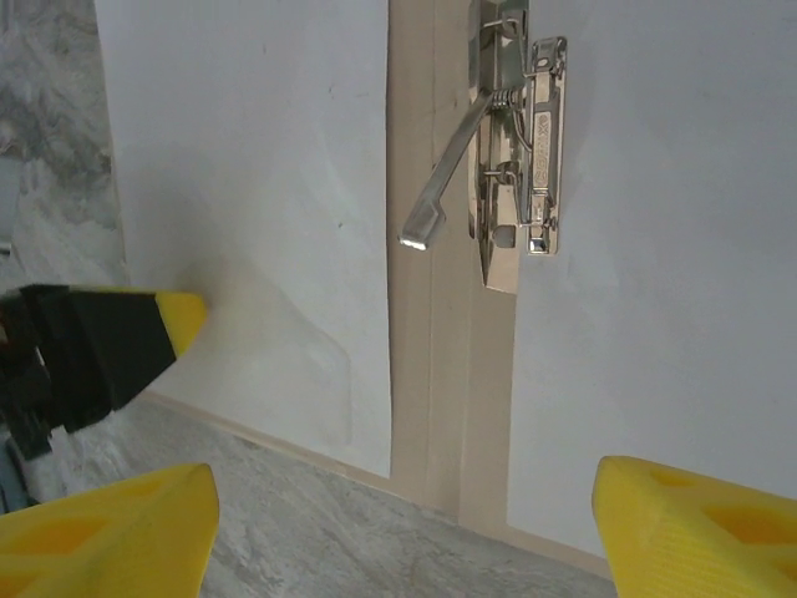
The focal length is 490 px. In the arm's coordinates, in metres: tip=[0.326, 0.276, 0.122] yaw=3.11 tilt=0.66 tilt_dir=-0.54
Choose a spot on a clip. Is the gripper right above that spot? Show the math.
Clip: at (516, 150)
Where the gripper would land: (559, 361)
Gap right in the picture ~ -0.016 m
Gap up in the picture ~ 0.077 m
Picture right, in the arm's axes = (cos(yaw), sin(yaw)) = (cos(3.11), sin(3.11)) = (-1.000, 0.032)
Picture up, in the arm's axes = (-sin(yaw), cos(yaw)) = (-0.032, -1.000)
Move = gap right * picture right + gap up * picture up = -0.016 * (-1.000, 0.032) + 0.077 * (-0.032, -1.000) = (0.014, -0.078) m
Goal = tip + move = (0.326, 0.276) + (0.014, -0.078) = (0.340, 0.198) m
Distance to move = sqrt(0.014**2 + (-0.078)**2) = 0.079 m
Lined up (within 0.02 m)? 0.079 >= 0.02, so no
